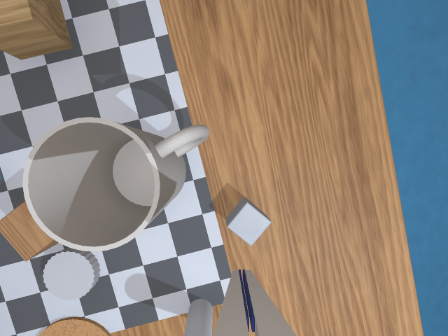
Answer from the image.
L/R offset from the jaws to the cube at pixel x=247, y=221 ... 1.4 centimetres right
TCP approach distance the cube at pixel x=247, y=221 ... 9.4 centimetres
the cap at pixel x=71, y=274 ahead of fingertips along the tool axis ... 11.0 centimetres
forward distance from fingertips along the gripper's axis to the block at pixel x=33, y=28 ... 7.8 centimetres
